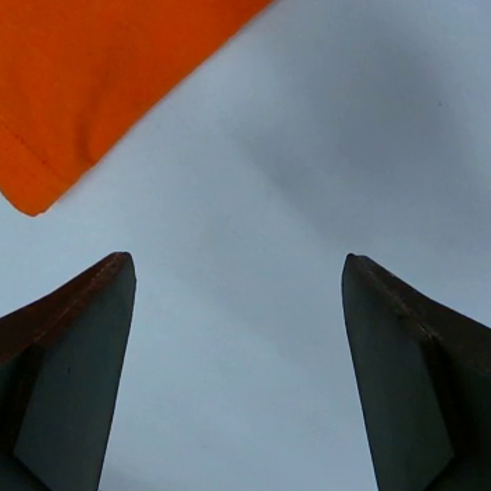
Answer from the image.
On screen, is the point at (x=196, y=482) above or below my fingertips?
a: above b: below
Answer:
b
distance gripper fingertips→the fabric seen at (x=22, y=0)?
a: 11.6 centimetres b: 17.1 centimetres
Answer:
a
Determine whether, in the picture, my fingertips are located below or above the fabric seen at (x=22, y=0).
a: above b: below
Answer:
b
